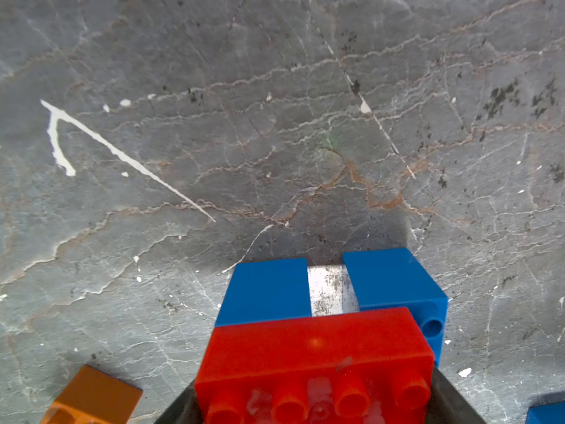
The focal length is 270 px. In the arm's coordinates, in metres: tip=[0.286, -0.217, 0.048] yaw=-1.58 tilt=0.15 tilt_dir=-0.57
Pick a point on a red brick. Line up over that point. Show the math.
Red brick: at (310, 346)
Going straight down, the gripper lands at: (320, 380)
Gap right in the image ≈ -0.004 m
Gap up in the image ≈ 0.025 m
Image right, in the arm's axes = (cos(yaw), sin(yaw)) = (cos(-1.58), sin(-1.58)) = (-0.009, -1.000)
Image up, in the arm's axes = (-sin(yaw), cos(yaw)) = (1.000, -0.009)
Move = gap right × image right + gap up × image up = -0.004 × (-0.009, -1.000) + 0.025 × (1.000, -0.009) = (0.025, 0.004) m
Goal = tip + move = (0.286, -0.217) + (0.025, 0.004) = (0.311, -0.213) m
Distance to move = √(0.025² + 0.004²) = 0.025 m
Already lined up (within 0.02 m)? 0.025 ≥ 0.02, so no
